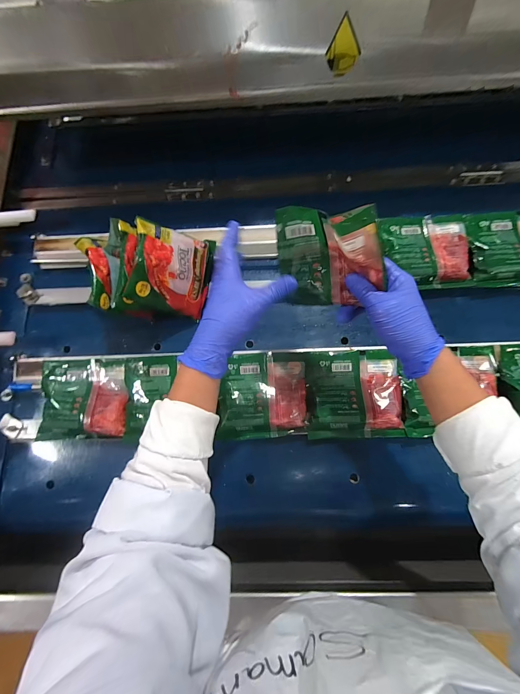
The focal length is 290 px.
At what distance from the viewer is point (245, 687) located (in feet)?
0.60

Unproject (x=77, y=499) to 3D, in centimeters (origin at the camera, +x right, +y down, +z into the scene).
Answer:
(-28.6, 23.8, 46.3)

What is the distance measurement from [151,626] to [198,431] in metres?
0.14

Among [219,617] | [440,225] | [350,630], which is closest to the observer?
[350,630]

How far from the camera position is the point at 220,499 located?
1.473 ft

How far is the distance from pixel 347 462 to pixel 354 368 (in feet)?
0.49

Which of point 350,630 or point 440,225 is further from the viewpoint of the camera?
point 440,225

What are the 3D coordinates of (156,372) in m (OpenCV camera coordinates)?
(-0.168, 0.041, 0.478)

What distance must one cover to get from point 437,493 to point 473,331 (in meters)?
0.28

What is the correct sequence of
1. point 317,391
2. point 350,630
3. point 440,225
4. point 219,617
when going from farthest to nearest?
point 440,225
point 317,391
point 219,617
point 350,630

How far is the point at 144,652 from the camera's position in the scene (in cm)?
17.9

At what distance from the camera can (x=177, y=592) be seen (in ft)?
0.75

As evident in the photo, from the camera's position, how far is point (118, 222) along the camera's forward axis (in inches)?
16.79

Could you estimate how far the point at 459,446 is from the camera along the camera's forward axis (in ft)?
0.96

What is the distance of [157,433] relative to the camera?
290 mm

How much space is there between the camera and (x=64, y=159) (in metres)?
0.64

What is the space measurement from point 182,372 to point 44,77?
0.66m

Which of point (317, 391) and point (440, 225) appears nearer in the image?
point (317, 391)

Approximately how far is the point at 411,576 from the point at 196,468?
48.5 centimetres

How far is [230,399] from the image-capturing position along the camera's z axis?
458 millimetres

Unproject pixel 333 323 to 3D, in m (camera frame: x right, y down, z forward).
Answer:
(0.127, -0.041, 0.512)

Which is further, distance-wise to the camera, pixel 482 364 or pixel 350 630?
pixel 482 364

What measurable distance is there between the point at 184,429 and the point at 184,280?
0.27 metres
